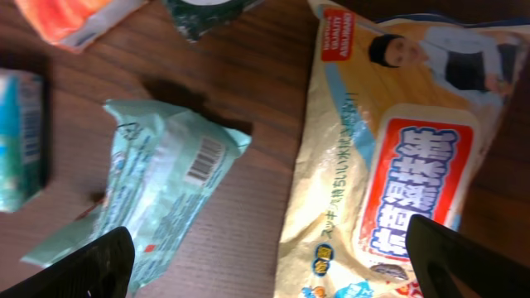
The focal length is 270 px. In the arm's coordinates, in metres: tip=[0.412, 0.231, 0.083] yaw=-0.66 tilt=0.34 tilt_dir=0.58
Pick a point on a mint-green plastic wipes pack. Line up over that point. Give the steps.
Mint-green plastic wipes pack: pixel (175, 151)
Where the gripper would land: (248, 184)
Offset right in the picture ~ -0.040 m
Offset up in the picture ~ 0.027 m
Picture right, in the arm's axes = (cos(yaw), sin(yaw)) = (cos(-0.66), sin(-0.66)) = (0.790, -0.613)
Picture up, in the arm's axes = (-sin(yaw), cos(yaw)) = (0.613, 0.790)
Move = offset right * picture right + offset up * picture up = -0.040 * (0.790, -0.613) + 0.027 * (0.613, 0.790) = (-0.015, 0.046) m
Target = tip + move = (0.412, 0.231) + (-0.015, 0.046) = (0.397, 0.277) m
Length of the move = sqrt((-0.015)**2 + 0.046**2) = 0.048 m
Lined up already (within 0.02 m)? 0.048 >= 0.02, so no
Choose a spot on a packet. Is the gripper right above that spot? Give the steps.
Packet: pixel (21, 83)
Where the gripper would land: (248, 184)
Offset right in the picture ~ -0.122 m
Offset up in the picture ~ 0.064 m
Picture right, in the arm's axes = (cos(yaw), sin(yaw)) = (cos(-0.66), sin(-0.66)) = (0.790, -0.613)
Picture up, in the arm's axes = (-sin(yaw), cos(yaw)) = (0.613, 0.790)
Move = offset right * picture right + offset up * picture up = -0.122 * (0.790, -0.613) + 0.064 * (0.613, 0.790) = (-0.057, 0.125) m
Target = tip + move = (0.412, 0.231) + (-0.057, 0.125) = (0.355, 0.356) m
Length of the move = sqrt((-0.057)**2 + 0.125**2) = 0.137 m
Lined up (within 0.02 m)? 0.137 >= 0.02, so no
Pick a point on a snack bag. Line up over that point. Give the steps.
Snack bag: pixel (415, 79)
Where the gripper would land: (248, 184)
Offset right in the picture ~ 0.082 m
Offset up in the picture ~ 0.065 m
Picture right, in the arm's axes = (cos(yaw), sin(yaw)) = (cos(-0.66), sin(-0.66)) = (0.790, -0.613)
Picture up, in the arm's axes = (-sin(yaw), cos(yaw)) = (0.613, 0.790)
Move = offset right * picture right + offset up * picture up = 0.082 * (0.790, -0.613) + 0.065 * (0.613, 0.790) = (0.105, 0.001) m
Target = tip + move = (0.412, 0.231) + (0.105, 0.001) = (0.517, 0.232) m
Length of the move = sqrt(0.105**2 + 0.001**2) = 0.105 m
Lined up already (within 0.02 m)? 0.105 >= 0.02, so no
